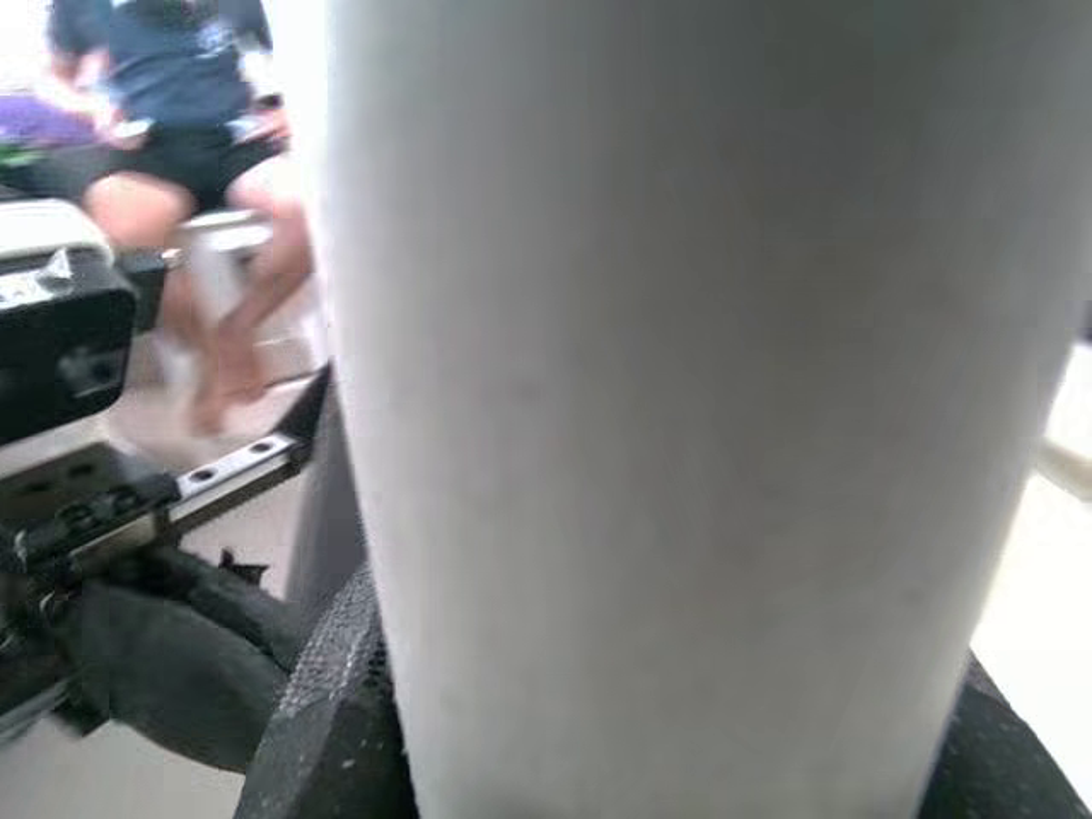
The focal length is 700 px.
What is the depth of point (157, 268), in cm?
16.7
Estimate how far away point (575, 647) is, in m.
0.055
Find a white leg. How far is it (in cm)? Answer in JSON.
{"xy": [683, 410], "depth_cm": 4.6}
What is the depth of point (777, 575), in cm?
5.0
